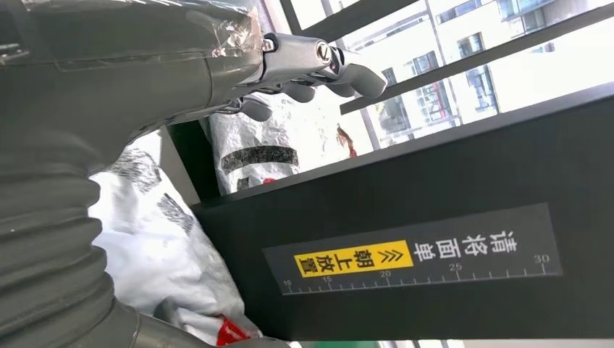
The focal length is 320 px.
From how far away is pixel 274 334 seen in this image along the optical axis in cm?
29.1
